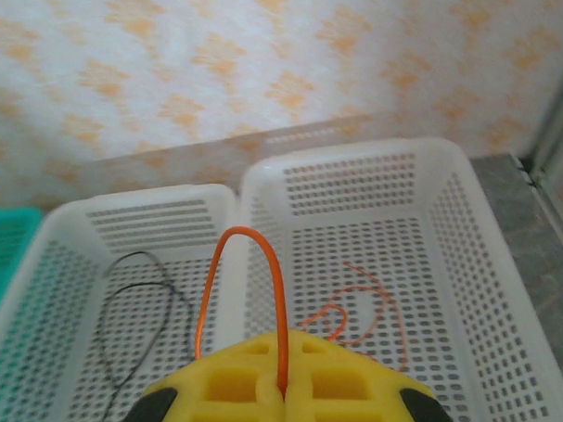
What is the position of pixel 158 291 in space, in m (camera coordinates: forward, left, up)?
(0.493, 0.167, -0.109)

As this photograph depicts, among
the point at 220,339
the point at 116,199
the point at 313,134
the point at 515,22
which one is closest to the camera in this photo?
the point at 220,339

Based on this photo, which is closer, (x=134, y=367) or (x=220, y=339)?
(x=220, y=339)

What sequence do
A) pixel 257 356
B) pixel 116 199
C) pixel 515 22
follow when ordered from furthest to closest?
pixel 116 199 → pixel 515 22 → pixel 257 356

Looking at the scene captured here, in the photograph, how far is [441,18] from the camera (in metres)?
0.385

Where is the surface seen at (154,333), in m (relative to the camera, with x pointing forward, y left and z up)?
(0.458, 0.160, -0.155)

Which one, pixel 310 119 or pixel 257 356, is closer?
pixel 257 356

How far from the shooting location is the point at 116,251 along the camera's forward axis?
1.736ft

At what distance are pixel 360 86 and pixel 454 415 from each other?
37.5 centimetres

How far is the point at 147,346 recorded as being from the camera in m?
0.449

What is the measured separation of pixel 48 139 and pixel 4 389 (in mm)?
310

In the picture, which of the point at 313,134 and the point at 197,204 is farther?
the point at 313,134

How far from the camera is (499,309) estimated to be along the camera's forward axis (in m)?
0.325

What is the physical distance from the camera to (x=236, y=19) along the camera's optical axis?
38.2 cm

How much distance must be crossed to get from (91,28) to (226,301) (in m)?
0.321

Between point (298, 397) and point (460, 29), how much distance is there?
45.1 cm

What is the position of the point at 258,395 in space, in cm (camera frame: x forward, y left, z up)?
(6.2, 0.4, -3.2)

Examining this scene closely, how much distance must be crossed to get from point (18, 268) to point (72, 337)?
4.23 inches

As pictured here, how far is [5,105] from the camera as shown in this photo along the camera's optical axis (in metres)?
0.456

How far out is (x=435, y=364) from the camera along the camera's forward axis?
376mm

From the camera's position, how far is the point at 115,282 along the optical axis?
1.689ft

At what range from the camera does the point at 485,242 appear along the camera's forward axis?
0.350 m

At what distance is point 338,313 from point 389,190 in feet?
0.570
